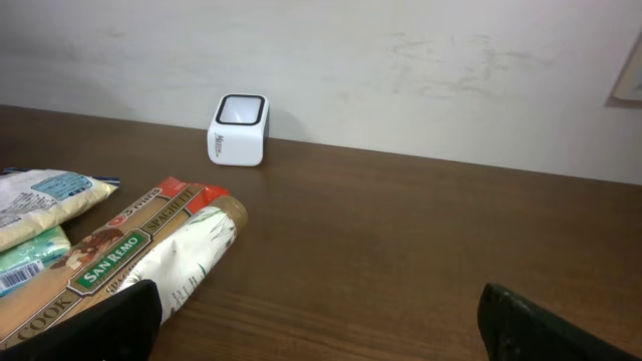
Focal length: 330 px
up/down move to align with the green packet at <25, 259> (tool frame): down: 10.3 cm
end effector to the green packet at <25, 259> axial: 14.6 cm
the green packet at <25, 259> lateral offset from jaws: left: 24.8 cm
